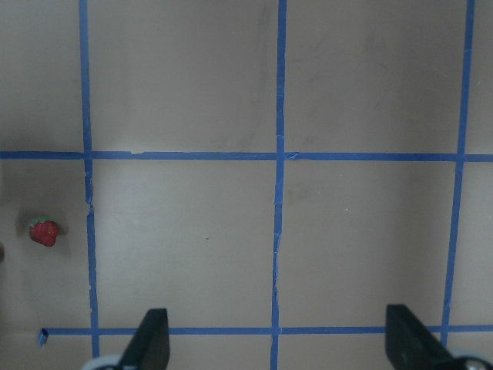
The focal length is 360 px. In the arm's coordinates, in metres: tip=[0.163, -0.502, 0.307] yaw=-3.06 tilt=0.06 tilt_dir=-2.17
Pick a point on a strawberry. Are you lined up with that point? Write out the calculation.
Strawberry: at (43, 229)
Going straight down, the gripper lands at: (251, 216)
Error right in the picture: about -0.252 m
Error up in the picture: about -0.005 m
Picture right, in the arm's axes = (cos(yaw), sin(yaw)) = (cos(-3.06), sin(-3.06)) = (-0.997, -0.082)
Picture up, in the arm's axes = (-sin(yaw), cos(yaw)) = (0.082, -0.997)
Move = error right * picture right + error up * picture up = -0.252 * (-0.997, -0.082) + (-0.005) * (0.082, -0.997) = (0.251, 0.026) m
New position = tip + move = (0.163, -0.502) + (0.251, 0.026) = (0.414, -0.476) m
Distance to move = sqrt(0.251^2 + 0.026^2) = 0.252 m
Lined up (within 0.02 m)? 0.252 >= 0.02, so no
